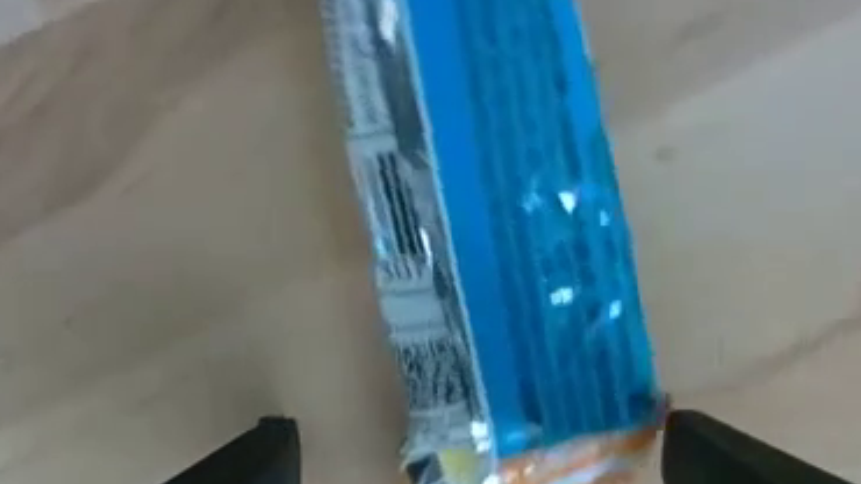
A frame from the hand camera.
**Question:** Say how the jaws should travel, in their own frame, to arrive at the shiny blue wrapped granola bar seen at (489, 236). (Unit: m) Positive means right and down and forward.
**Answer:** -0.004, -0.035, -0.010

